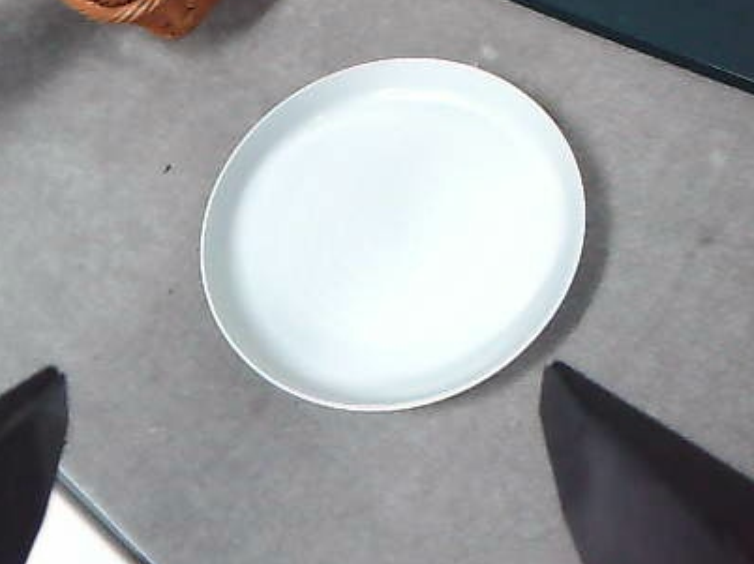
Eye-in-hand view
### I'm curious how wide the white plate at [392, 229] is. (Unit: inches)
Something like 7.2 inches.

### Say the depth of the white plate at [392, 229]. (Unit: inches)
The camera is 16.1 inches from the white plate at [392, 229].

